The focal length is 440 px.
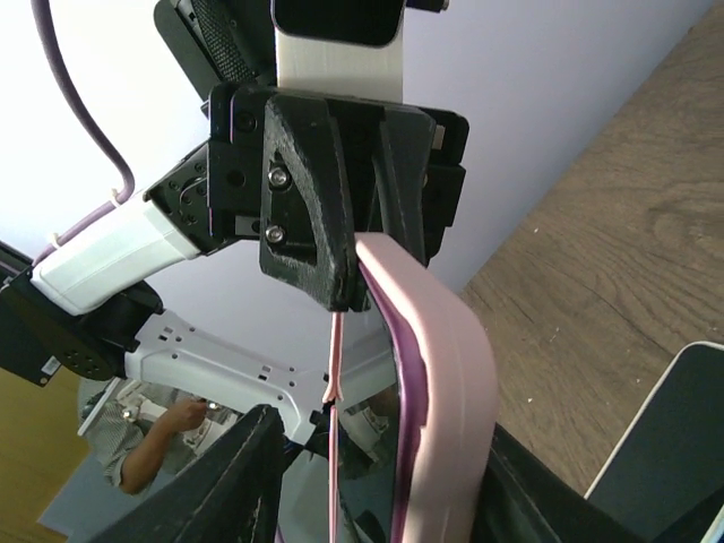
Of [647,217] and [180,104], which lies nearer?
[647,217]

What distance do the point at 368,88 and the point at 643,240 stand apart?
37.6 centimetres

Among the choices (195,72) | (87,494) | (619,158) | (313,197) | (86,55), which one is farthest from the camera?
(87,494)

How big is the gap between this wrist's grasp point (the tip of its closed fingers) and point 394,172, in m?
0.073

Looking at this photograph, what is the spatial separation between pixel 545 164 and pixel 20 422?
3.695 meters

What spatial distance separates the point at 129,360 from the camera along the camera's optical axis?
41.8 cm

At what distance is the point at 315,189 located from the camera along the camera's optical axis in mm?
118

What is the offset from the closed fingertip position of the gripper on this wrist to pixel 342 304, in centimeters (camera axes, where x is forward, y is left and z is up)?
(1.0, 0.6, 2.6)

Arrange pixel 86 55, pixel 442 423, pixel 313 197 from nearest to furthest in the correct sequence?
pixel 442 423 → pixel 313 197 → pixel 86 55

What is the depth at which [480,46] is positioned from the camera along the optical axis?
0.627m

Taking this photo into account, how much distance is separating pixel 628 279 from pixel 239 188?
1.256 feet

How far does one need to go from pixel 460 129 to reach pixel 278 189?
0.078 metres

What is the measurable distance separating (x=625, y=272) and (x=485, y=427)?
0.424m

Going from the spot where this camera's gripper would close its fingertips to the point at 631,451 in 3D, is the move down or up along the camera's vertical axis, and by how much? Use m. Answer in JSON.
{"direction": "down", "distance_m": 0.090}

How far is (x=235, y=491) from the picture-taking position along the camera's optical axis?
6.4 centimetres

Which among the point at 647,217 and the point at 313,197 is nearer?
the point at 313,197

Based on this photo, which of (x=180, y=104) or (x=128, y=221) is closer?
(x=128, y=221)

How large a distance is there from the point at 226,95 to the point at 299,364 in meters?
0.688

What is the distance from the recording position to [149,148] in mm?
651

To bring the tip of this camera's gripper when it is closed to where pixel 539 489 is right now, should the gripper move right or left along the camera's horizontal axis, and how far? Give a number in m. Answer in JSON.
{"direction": "right", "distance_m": 0.022}

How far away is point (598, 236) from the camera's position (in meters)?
0.480

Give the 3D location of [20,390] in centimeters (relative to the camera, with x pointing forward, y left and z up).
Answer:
(293.6, 227.9, -80.3)

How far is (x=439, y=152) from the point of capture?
0.185 meters

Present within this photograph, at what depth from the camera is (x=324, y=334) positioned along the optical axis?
781 mm

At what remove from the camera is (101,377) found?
430 millimetres

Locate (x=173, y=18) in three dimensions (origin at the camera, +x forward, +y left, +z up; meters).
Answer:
(0.219, 0.093, 0.127)

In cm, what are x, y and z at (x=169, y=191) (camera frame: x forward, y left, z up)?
(27.9, 12.1, 5.1)
